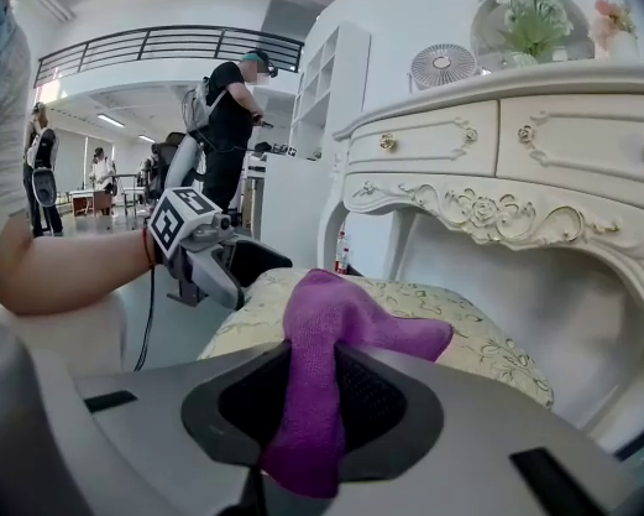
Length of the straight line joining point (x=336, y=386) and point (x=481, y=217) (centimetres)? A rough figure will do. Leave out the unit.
26
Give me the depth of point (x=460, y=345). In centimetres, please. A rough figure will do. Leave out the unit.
15
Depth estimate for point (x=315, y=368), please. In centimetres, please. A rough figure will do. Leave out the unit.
9
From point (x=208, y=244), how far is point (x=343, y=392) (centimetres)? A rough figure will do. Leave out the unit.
22
